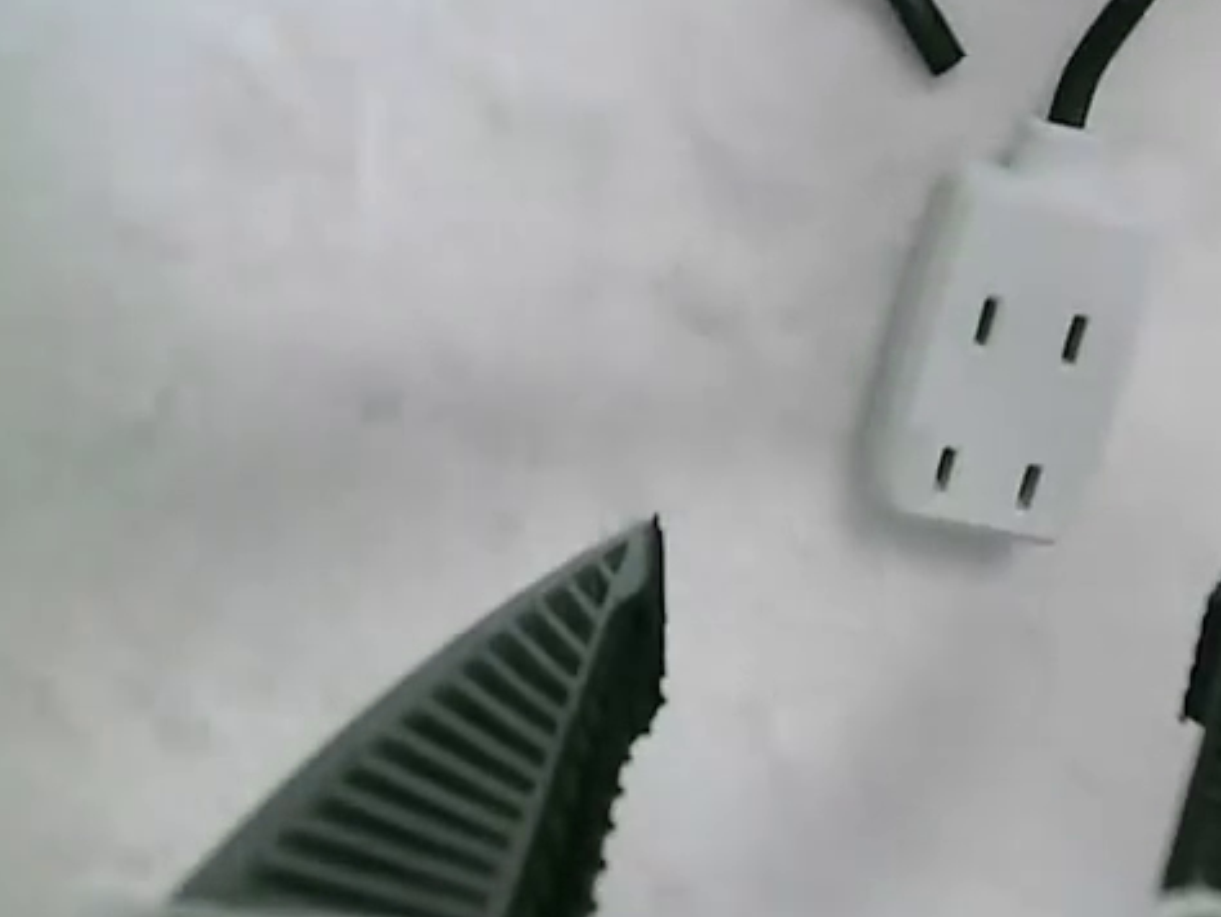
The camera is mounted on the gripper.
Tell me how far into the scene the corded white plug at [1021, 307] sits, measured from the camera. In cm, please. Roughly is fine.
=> Maybe 16 cm.
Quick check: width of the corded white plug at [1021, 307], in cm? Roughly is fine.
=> Looks like 3 cm.
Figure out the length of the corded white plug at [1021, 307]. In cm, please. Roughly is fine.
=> Roughly 6 cm.
